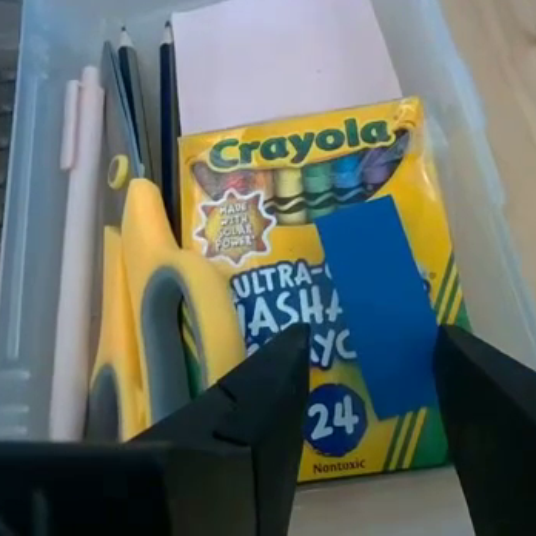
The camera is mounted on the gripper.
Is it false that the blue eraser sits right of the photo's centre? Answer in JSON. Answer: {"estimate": "no"}
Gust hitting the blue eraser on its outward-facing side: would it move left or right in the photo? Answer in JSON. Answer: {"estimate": "left"}
